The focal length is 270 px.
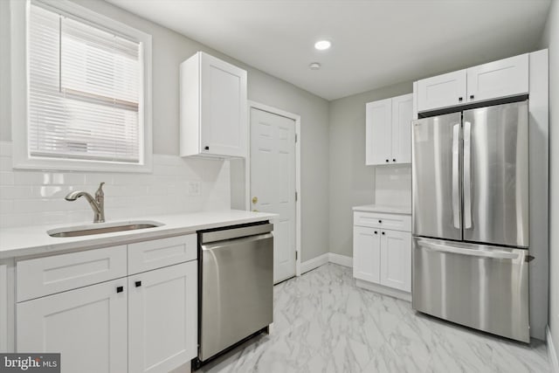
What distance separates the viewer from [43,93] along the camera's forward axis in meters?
1.75

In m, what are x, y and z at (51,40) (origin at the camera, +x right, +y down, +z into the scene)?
(-1.53, -0.98, 1.78)

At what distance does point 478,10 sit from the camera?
2092 millimetres

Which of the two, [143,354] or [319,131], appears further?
[319,131]

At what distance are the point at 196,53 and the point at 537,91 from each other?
2.91m

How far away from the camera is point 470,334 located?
226 centimetres

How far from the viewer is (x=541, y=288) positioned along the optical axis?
2092 millimetres

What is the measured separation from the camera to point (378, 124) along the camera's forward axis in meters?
3.44

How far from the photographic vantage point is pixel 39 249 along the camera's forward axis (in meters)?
1.15

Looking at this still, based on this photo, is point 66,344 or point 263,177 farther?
point 263,177

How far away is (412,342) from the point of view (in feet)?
7.00

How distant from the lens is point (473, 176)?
225 cm

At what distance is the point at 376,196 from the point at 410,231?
39.1 inches

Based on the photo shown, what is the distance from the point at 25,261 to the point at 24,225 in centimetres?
72

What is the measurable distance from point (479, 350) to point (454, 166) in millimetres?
1466

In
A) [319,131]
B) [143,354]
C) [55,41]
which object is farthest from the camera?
[319,131]

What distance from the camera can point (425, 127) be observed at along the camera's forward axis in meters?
2.51

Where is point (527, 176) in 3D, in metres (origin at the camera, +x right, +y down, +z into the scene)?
(1.90, -0.08, 2.04)

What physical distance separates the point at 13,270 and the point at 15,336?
0.94 ft

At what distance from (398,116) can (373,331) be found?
94.6 inches

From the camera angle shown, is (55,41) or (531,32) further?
(531,32)

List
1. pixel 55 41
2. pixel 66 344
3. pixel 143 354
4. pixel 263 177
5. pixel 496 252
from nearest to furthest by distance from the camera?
pixel 66 344, pixel 143 354, pixel 55 41, pixel 496 252, pixel 263 177

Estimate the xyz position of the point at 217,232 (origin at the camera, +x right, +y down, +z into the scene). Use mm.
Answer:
(-429, 318, 1824)
